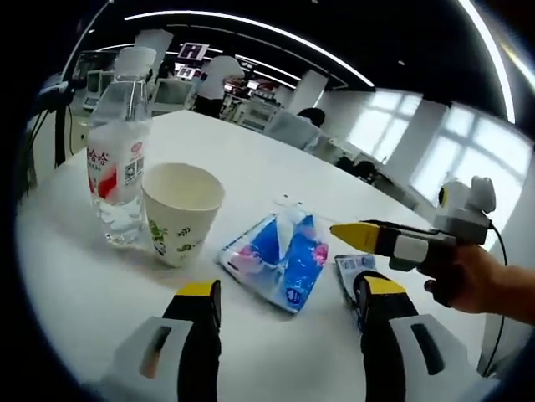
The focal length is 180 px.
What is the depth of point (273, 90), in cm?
495.7
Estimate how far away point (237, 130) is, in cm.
68.5
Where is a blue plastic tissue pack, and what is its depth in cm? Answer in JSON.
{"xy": [276, 272], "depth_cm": 15.7}
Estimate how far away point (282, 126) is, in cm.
136.0
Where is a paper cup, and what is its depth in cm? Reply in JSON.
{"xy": [182, 196], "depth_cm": 15.2}
